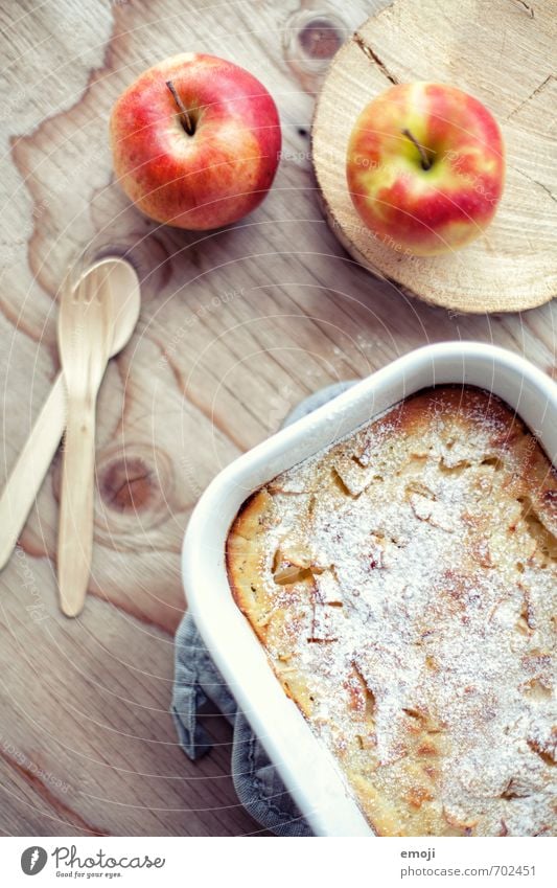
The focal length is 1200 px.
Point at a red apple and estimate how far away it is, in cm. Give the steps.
Position in the image: (195, 141)
Opposite edges: (179, 55), (212, 227)
Size in pixels = sqrt((212 - 179)**2 + (227 - 55)**2) = 175 px
True size ~ 7.5 cm
Depth = focal length * true size / size in pixels = 1200 * 7.5 / 175 = 51.4 cm
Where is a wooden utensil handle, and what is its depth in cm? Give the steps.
Position in the image: (76, 506)
Opposite edges: (72, 615), (80, 402)
Size in pixels = sqrt((80 - 72)**2 + (615 - 402)**2) = 213 px
True size ~ 9.7 cm
Depth = focal length * true size / size in pixels = 1200 * 9.7 / 213 = 54.6 cm
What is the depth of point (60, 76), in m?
0.554
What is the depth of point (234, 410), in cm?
55.1
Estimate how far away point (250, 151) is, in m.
0.517
